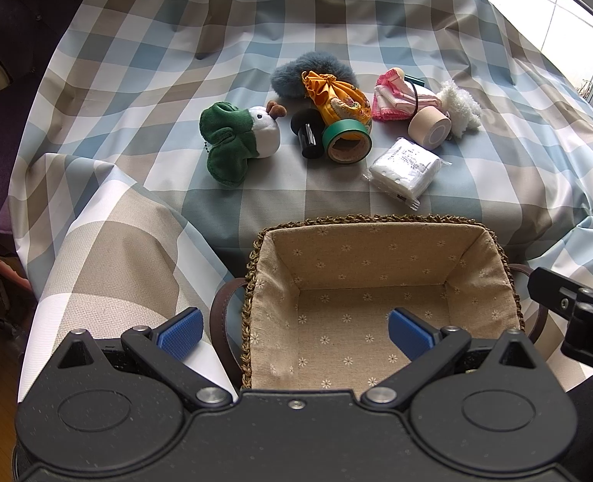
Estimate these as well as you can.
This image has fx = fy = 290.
Tell me the distance from the viewpoint to point column 375, row 29. Answer in centimeters. Return JSON.
Answer: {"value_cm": 44.8}
How far does point column 449, row 360 lie from the point of view of this shot (centimeters)? Return JSON.
Answer: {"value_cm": 6.9}
is point column 428, row 269 more distant from the lens than point column 494, row 297
Return JSON.
Answer: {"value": true}
Roughly how far is point column 354, row 216 from point column 375, row 29 in the actual scene (centimeters)? Return JSON.
Answer: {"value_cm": 45.6}
So how far is point column 278, row 203 from point column 314, row 232 (centimeters)? Return JSON.
Answer: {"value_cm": 4.8}
